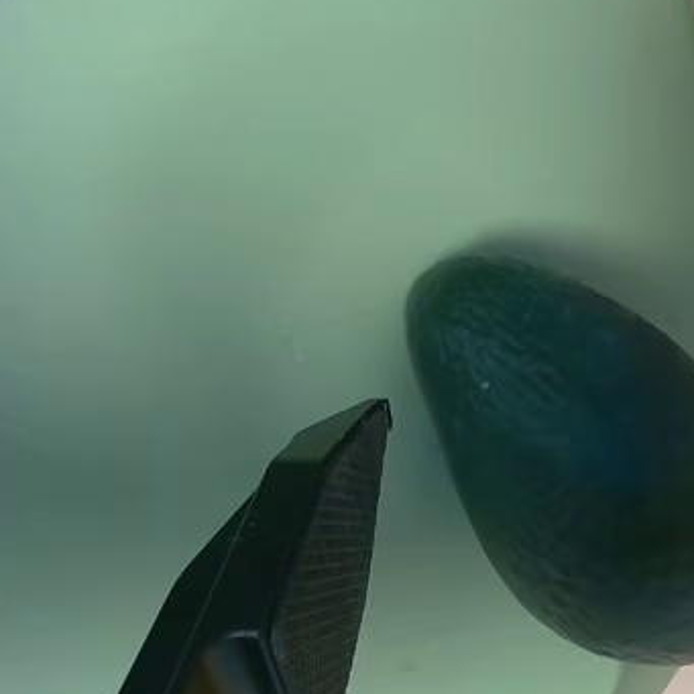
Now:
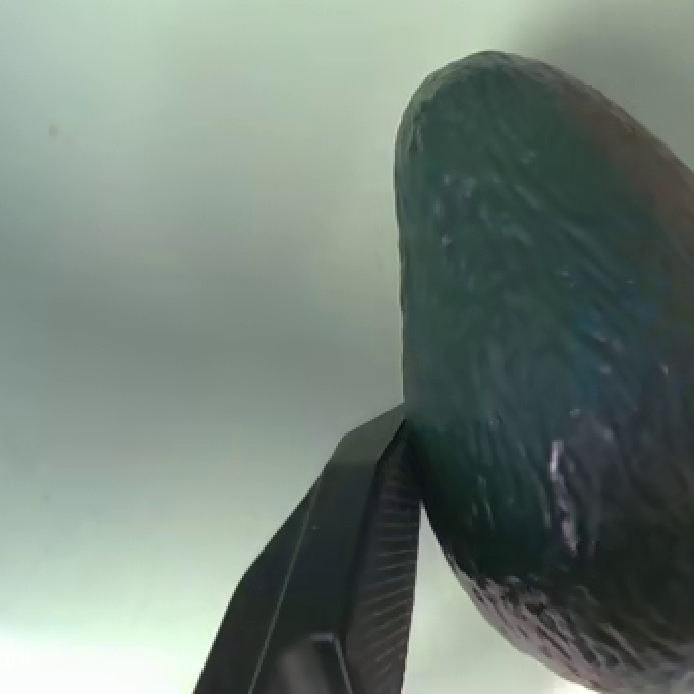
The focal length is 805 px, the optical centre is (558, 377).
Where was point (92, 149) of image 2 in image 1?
[33, 352]
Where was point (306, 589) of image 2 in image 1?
on the gripper
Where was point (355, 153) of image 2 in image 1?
[299, 387]
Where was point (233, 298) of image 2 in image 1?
[150, 512]
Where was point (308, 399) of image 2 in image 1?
hidden
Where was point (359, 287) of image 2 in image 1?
hidden
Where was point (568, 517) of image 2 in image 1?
moved
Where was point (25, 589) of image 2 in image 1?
out of view
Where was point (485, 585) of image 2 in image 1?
on the gripper
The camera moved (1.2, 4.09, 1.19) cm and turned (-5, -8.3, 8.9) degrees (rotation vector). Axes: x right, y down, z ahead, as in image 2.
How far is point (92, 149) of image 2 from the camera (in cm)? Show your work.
Same point in image 1: (33, 352)
Lens distortion: too large to triangulate
Depth ≈ 15.9 cm
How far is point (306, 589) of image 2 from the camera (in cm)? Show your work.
Same point in image 1: it moves with the camera, so can't triangulate
Depth ≈ 9.2 cm
